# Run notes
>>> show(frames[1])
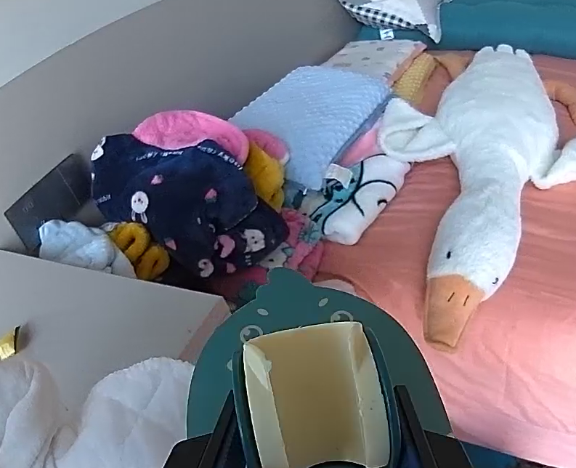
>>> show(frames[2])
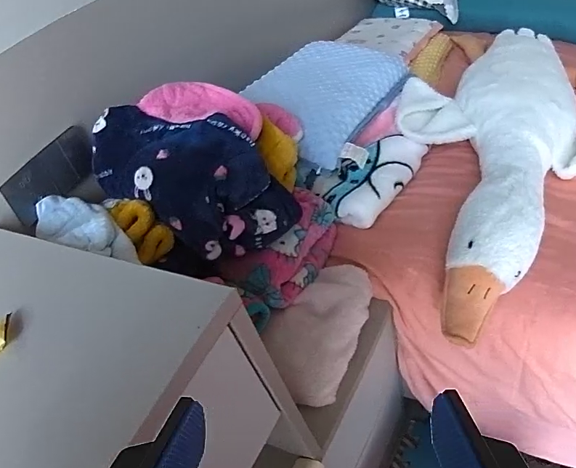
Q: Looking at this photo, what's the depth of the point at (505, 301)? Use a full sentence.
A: The point at (505, 301) appears at a camera distance of 0.592 m.
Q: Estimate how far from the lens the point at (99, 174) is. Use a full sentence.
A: Along the camera's viewing axis, the point at (99, 174) is 0.658 m out.
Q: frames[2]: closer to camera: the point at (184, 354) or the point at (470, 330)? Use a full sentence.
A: Of the two, the point at (184, 354) and the point at (470, 330), the one nearest the camera is the point at (184, 354).
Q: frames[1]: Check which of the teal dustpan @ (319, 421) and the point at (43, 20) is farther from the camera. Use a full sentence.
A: Between the teal dustpan @ (319, 421) and the point at (43, 20), the object deeper in the scene is the point at (43, 20).
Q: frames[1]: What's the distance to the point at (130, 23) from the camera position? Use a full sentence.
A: The range from the camera to the point at (130, 23) is 0.802 m.
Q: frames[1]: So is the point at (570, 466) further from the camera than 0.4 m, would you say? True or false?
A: True.
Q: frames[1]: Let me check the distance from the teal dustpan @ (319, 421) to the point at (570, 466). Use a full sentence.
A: The real-world distance between the teal dustpan @ (319, 421) and the point at (570, 466) is approximately 0.947 m.
